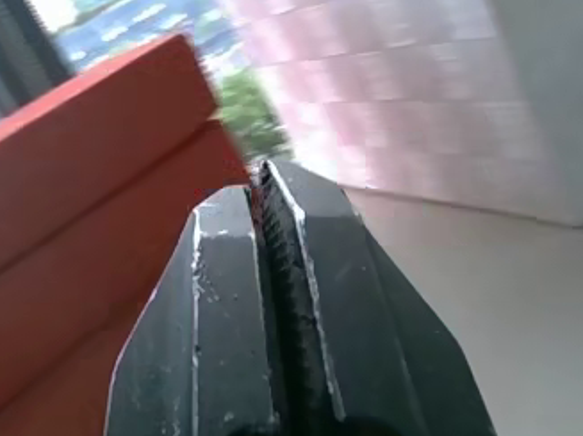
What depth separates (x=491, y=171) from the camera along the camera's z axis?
35.8 centimetres

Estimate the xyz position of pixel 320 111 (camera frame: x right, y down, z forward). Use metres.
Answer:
(0.018, -0.070, 0.464)

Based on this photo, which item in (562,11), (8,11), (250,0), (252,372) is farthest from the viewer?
(8,11)

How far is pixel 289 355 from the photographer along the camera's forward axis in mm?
70

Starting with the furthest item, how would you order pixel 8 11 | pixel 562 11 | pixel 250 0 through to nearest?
pixel 8 11 > pixel 250 0 > pixel 562 11

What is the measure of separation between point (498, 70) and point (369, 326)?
0.270 meters

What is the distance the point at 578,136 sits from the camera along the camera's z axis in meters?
0.319

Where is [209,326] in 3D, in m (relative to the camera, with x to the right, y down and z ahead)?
(-0.008, 0.010, 0.066)

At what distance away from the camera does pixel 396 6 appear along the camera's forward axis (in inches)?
13.58

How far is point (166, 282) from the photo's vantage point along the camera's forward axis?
0.245 ft

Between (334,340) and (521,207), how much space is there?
1.001ft

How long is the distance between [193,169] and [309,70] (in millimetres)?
157

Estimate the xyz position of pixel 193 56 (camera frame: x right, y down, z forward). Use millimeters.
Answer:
(-45, -74, 315)

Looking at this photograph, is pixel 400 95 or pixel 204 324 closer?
pixel 204 324

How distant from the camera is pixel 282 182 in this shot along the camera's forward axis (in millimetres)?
85

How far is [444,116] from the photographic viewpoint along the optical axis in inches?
14.31

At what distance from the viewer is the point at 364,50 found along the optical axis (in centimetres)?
38.7

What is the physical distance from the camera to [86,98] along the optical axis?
286 mm

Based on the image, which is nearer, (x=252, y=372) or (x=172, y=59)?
(x=252, y=372)

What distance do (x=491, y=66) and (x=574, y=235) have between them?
8.3cm

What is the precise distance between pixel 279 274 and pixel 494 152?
0.949ft

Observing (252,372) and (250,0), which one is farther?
(250,0)

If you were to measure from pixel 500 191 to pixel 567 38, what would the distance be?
84 mm
